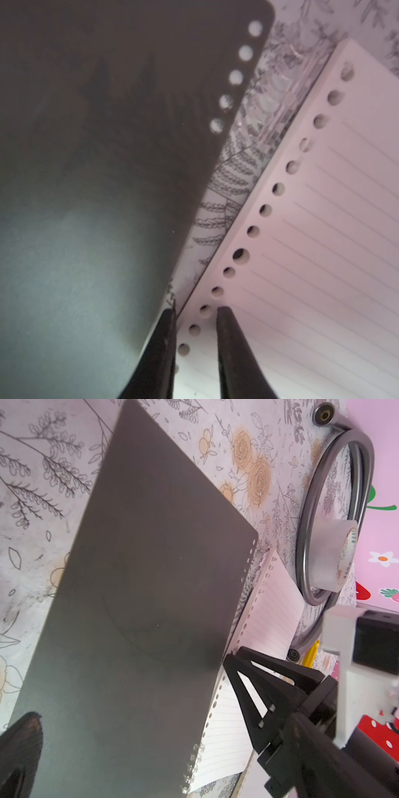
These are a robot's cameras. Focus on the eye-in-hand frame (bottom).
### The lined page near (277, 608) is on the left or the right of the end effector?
right

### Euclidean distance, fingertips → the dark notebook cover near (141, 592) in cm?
It's 9 centimetres.

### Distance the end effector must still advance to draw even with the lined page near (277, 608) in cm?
Around 22 centimetres forward.

